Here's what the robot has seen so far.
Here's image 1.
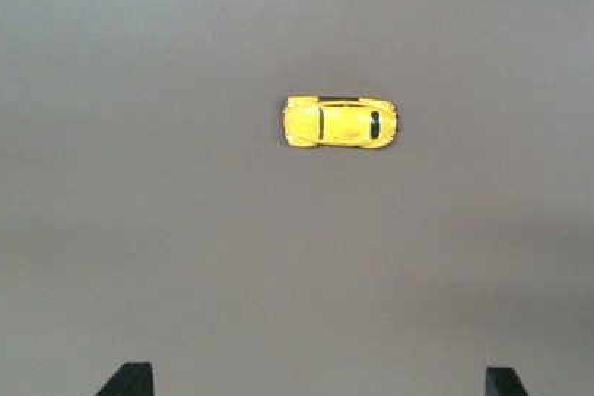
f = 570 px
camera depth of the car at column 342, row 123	51.6cm
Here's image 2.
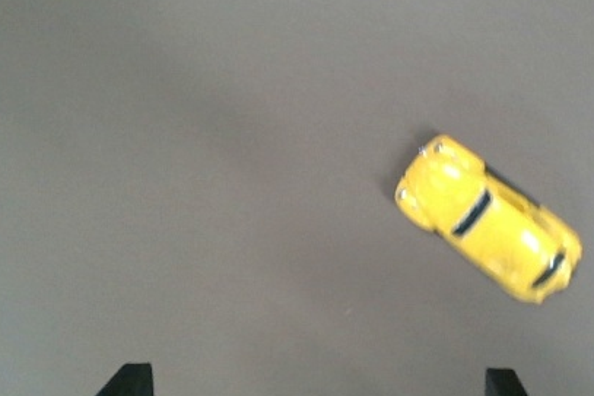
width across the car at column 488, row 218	4.2cm
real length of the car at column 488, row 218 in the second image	10.3cm
